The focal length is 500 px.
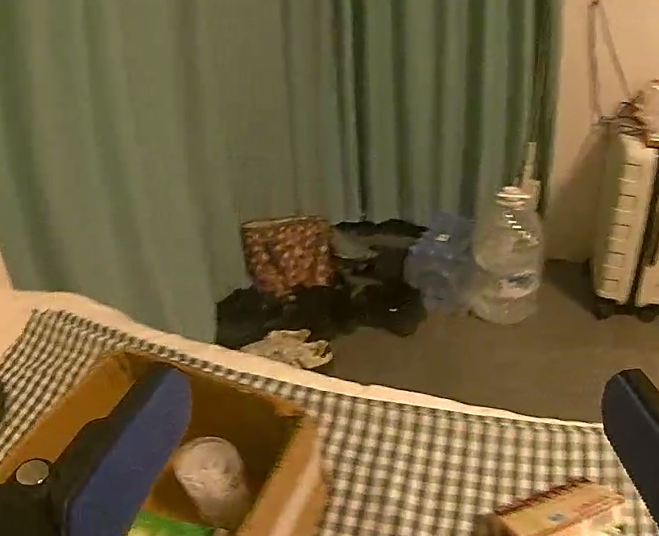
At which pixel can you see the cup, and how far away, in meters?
(213, 477), 0.410 meters

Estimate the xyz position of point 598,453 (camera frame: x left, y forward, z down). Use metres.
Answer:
(-0.278, 0.447, 0.205)

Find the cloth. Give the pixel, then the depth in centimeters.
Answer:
(400, 466), 48.6 centimeters

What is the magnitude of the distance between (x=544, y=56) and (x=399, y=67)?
60.9 centimetres

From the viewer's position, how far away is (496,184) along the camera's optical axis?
1.984 m

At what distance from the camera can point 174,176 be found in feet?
4.064

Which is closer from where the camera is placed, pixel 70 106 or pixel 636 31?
pixel 70 106

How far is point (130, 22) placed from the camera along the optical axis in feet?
3.218

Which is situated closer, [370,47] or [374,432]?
[374,432]

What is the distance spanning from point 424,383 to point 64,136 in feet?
3.758

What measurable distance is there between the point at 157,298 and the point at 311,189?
971 millimetres

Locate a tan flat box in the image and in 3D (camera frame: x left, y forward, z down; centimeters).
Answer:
[561,512], at (-19.2, 36.1, 21.9)

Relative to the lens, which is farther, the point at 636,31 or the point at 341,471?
the point at 636,31

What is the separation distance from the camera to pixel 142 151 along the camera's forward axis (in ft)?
3.671

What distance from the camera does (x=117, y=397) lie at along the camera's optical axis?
465 mm

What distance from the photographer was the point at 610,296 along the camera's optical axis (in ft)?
5.044

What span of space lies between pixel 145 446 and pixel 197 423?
407 millimetres

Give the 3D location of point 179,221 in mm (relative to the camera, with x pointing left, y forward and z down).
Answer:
(404, 1284, -118)

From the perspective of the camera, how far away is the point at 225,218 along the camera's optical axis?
5.075ft

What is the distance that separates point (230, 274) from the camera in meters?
1.643
